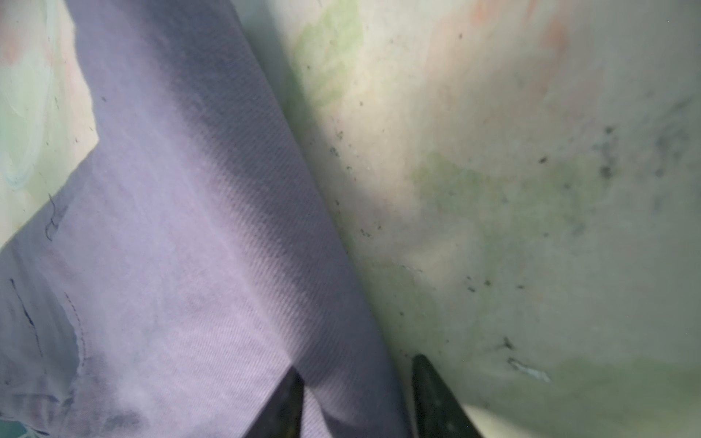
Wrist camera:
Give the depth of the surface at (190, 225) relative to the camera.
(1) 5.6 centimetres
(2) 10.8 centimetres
2
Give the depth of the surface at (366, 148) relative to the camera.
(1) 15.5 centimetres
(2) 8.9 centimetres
2
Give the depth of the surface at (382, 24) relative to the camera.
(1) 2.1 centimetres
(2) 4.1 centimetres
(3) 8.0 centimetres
3
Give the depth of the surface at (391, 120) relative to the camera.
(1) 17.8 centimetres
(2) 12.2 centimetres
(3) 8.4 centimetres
3
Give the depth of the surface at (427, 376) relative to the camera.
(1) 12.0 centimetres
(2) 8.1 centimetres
2
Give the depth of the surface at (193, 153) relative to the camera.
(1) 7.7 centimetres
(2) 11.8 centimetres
1
